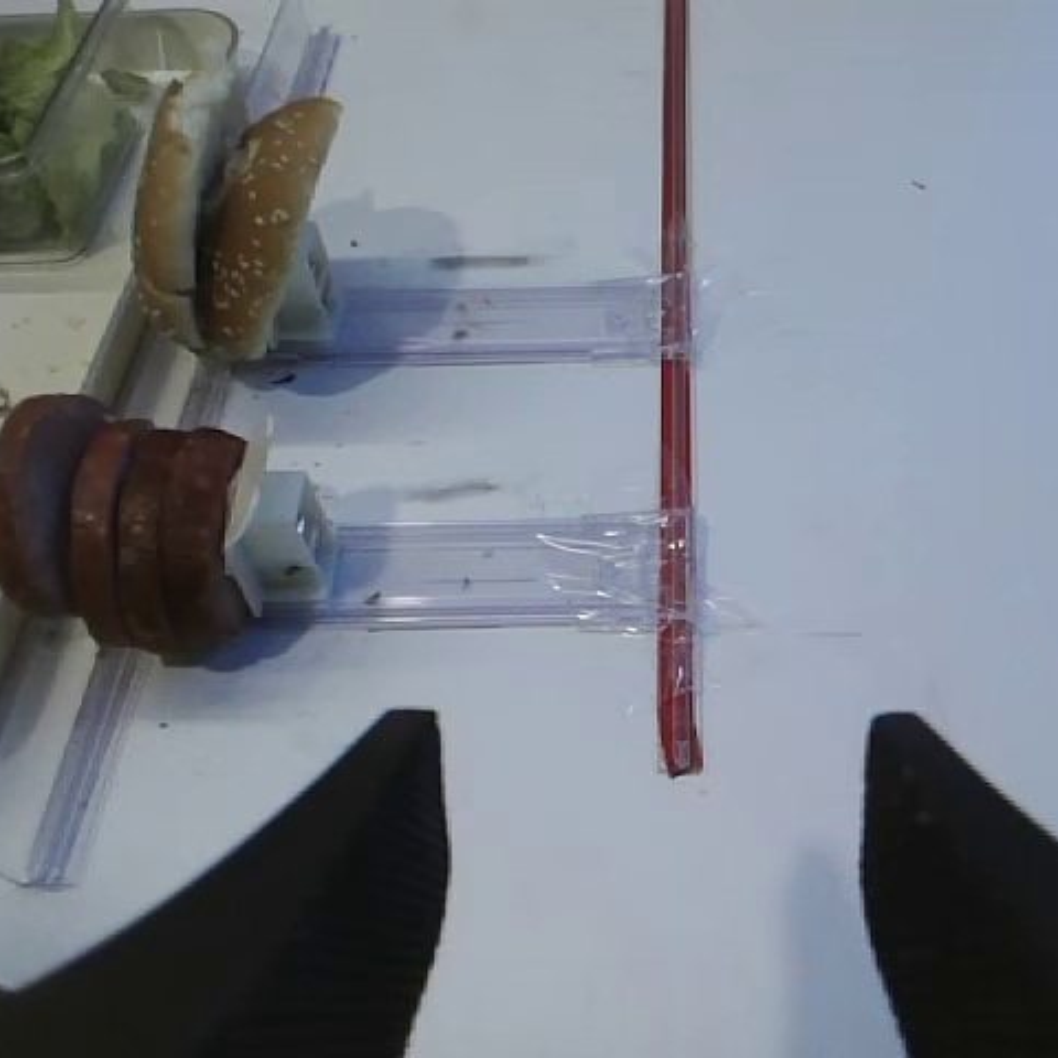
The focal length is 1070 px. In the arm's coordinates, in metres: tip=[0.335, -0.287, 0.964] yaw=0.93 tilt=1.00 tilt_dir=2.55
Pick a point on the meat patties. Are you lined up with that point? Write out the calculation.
Meat patties: pixel (111, 547)
Spot straight below the gripper: (703, 1045)
Error right in the picture ≈ -0.147 m
Error up in the picture ≈ 0.109 m
Picture right, in the arm's axes = (cos(yaw), sin(yaw)) = (cos(0.93), sin(0.93)) = (0.598, 0.802)
Picture up, in the arm's axes = (-sin(yaw), cos(yaw)) = (-0.802, 0.598)
Move = error right × picture right + error up × picture up = -0.147 × (0.598, 0.802) + 0.109 × (-0.802, 0.598) = (-0.175, -0.053) m
Target = tip + move = (0.335, -0.287) + (-0.175, -0.053) = (0.160, -0.340) m
Length of the move = √((-0.175)² + (-0.053)²) = 0.183 m
Lined up (within 0.02 m)? 0.183 ≥ 0.02, so no
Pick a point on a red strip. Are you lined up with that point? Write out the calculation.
Red strip: pixel (675, 378)
Spot straight below the gripper: (703, 1045)
Error right in the picture ≈ -0.003 m
Error up in the picture ≈ 0.213 m
Picture right, in the arm's axes = (cos(yaw), sin(yaw)) = (cos(0.93), sin(0.93)) = (0.598, 0.802)
Picture up, in the arm's axes = (-sin(yaw), cos(yaw)) = (-0.802, 0.598)
Move = error right × picture right + error up × picture up = -0.003 × (0.598, 0.802) + 0.213 × (-0.802, 0.598) = (-0.173, 0.125) m
Target = tip + move = (0.335, -0.287) + (-0.173, 0.125) = (0.162, -0.162) m
Length of the move = √((-0.173)² + 0.125²) = 0.213 m
Lined up (within 0.02 m)? 0.213 ≥ 0.02, so no
